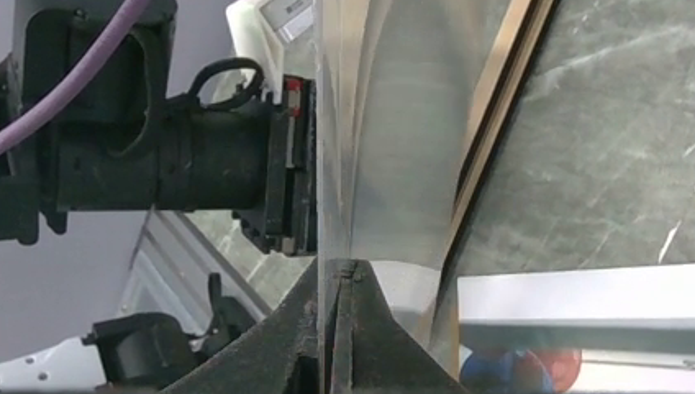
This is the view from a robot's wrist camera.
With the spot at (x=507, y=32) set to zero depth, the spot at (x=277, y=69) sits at -7 cm.
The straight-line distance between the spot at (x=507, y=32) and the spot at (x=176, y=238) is 44 cm.
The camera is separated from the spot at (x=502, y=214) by 45 cm.
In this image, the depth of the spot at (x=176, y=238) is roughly 75 cm.
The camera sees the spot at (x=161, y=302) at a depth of 75 cm.
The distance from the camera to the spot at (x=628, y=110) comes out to 39 cm.
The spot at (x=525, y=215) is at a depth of 43 cm.
